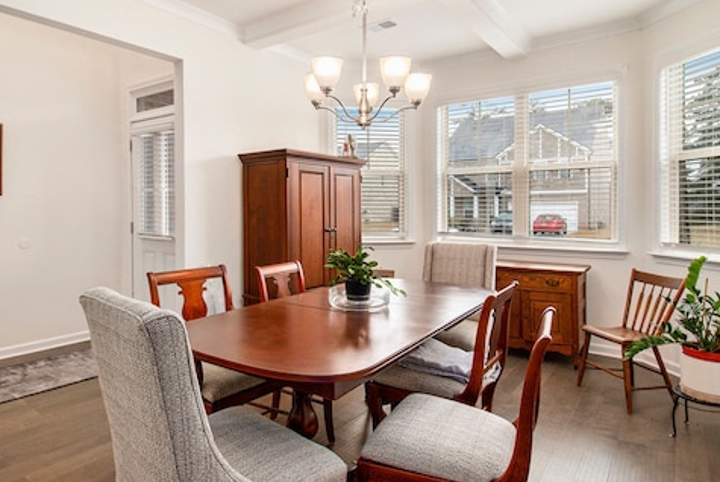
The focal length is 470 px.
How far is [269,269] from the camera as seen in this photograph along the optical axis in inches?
112

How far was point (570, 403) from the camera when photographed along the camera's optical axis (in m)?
3.25

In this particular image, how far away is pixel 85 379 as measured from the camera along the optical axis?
3.55 metres

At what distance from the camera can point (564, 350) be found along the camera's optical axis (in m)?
3.99

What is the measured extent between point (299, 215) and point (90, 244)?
229 centimetres

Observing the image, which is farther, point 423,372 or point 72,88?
point 72,88

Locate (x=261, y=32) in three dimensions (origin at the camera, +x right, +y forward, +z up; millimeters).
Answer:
(-829, 3818, 1750)

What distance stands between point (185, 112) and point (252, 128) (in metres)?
0.70

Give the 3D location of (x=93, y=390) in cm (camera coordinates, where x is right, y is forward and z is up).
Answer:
(-193, 336, -107)

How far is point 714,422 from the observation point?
300 cm

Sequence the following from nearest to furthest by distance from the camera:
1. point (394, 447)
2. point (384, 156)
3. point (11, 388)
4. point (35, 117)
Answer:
1. point (394, 447)
2. point (11, 388)
3. point (35, 117)
4. point (384, 156)

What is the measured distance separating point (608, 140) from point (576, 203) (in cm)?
62

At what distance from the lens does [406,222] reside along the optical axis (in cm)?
521

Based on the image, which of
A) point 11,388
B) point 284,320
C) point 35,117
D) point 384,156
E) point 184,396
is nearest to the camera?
point 184,396

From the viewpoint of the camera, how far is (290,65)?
4.52 metres

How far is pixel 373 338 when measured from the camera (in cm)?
189

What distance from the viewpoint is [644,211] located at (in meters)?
4.07

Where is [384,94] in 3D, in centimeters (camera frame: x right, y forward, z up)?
(27, 524, 165)

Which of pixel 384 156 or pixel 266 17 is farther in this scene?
pixel 384 156

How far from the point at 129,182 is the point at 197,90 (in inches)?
64.4

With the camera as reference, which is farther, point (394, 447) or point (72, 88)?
point (72, 88)

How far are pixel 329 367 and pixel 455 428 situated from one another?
1.59 feet

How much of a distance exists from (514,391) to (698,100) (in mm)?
2567
